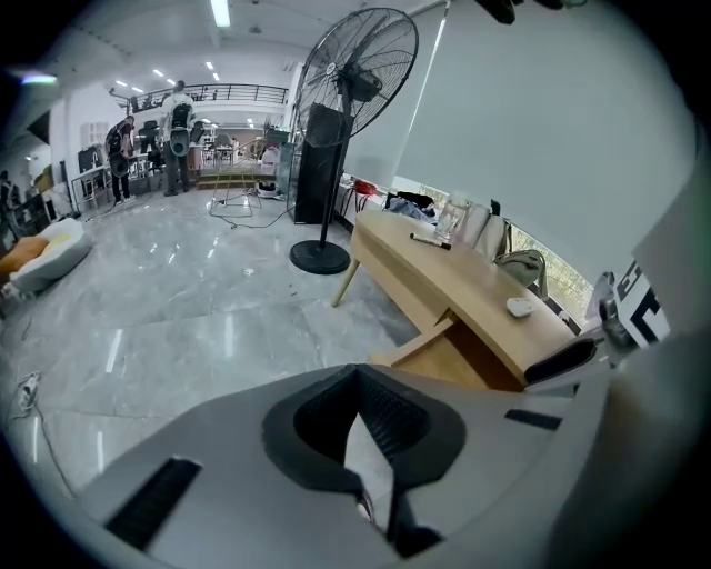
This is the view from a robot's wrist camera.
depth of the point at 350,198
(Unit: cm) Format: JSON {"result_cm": 149.1}
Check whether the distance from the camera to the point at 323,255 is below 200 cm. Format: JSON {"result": true}
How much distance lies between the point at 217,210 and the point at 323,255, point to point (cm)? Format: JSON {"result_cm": 147.0}
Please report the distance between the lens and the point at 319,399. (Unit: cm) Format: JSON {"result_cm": 7.0}
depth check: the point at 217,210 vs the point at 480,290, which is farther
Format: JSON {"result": "point at 217,210"}
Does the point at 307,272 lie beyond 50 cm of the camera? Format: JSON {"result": true}
